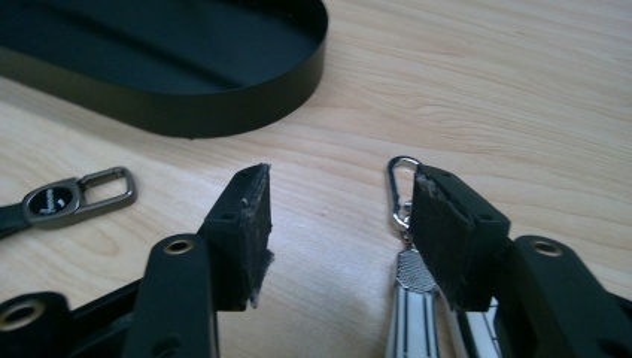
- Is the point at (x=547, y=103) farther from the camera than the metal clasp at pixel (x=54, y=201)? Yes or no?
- yes
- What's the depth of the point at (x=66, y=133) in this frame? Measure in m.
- Roughly 0.174 meters.
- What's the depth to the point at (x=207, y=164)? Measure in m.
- About 0.166 meters from the camera.
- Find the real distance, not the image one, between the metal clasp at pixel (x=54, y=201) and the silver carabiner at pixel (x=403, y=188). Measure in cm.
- That's roughly 15.9 centimeters.
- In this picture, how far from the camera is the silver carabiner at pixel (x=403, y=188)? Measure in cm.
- I'd estimate 16.4 centimeters.
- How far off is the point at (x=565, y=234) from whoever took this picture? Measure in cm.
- Roughly 15.3 centimeters from the viewpoint.
